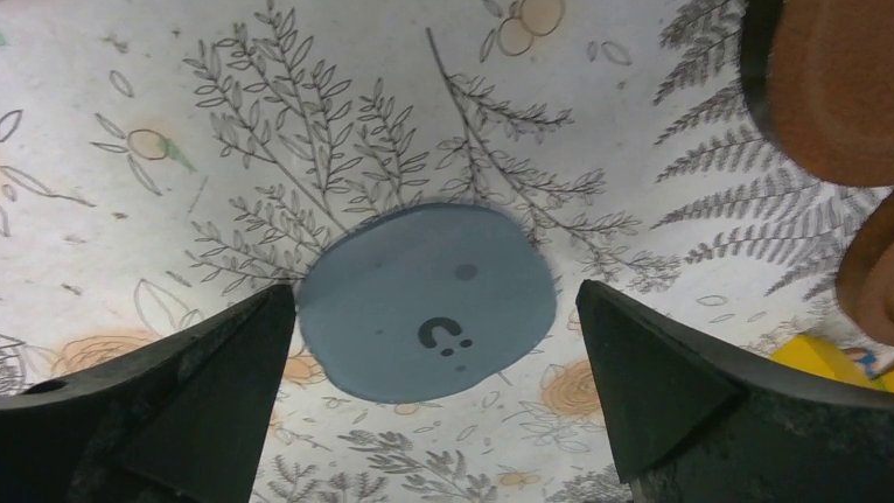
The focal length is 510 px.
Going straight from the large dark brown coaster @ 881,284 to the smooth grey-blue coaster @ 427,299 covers sixteen centimetres.
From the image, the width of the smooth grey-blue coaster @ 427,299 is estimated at eight centimetres.
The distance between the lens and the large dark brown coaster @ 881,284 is seventeen centimetres.
